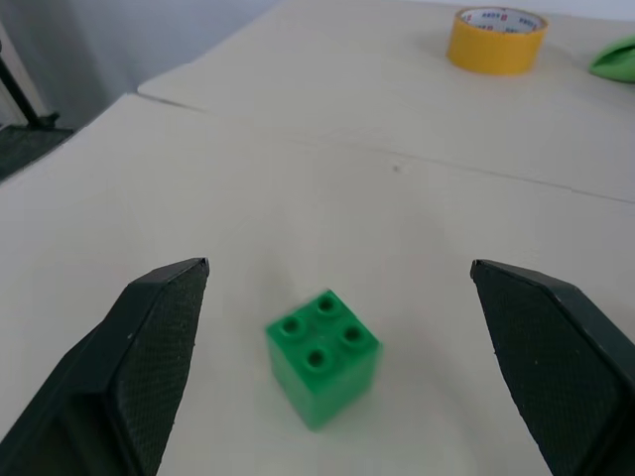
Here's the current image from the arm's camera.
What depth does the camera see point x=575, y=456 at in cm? 6.4 cm
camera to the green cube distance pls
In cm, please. 13.3 cm
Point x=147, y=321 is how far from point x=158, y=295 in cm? 0.7 cm
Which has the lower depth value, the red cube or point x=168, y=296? No red cube in view
